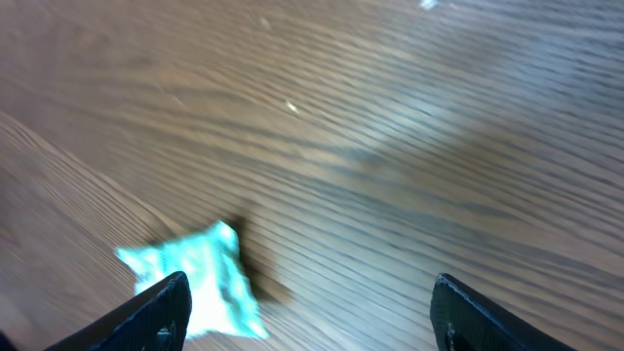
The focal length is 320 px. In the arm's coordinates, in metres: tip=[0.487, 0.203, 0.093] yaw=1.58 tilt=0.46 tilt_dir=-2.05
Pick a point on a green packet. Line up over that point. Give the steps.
Green packet: at (202, 254)
Where the gripper would land: (379, 200)
Error right in the picture ~ -0.128 m
Error up in the picture ~ -0.057 m
Picture right, in the arm's axes = (cos(yaw), sin(yaw)) = (cos(1.58), sin(1.58)) = (-0.009, 1.000)
Picture up, in the arm's axes = (-sin(yaw), cos(yaw)) = (-1.000, -0.009)
Move = error right * picture right + error up * picture up = -0.128 * (-0.009, 1.000) + (-0.057) * (-1.000, -0.009) = (0.058, -0.127) m
Target = tip + move = (0.487, 0.203) + (0.058, -0.127) = (0.545, 0.076) m
Distance to move = sqrt(0.058**2 + (-0.127)**2) = 0.140 m
Lined up before the move (within 0.02 m)? 0.140 >= 0.02, so no
